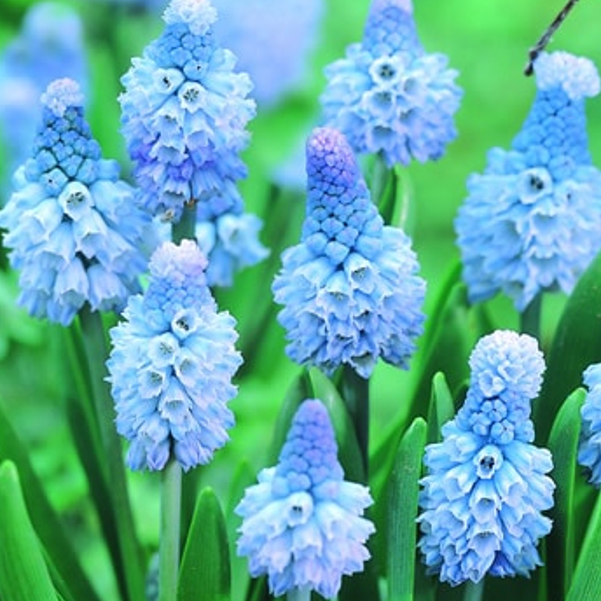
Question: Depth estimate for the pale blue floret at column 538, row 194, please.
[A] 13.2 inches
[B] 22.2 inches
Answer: [A] 13.2 inches

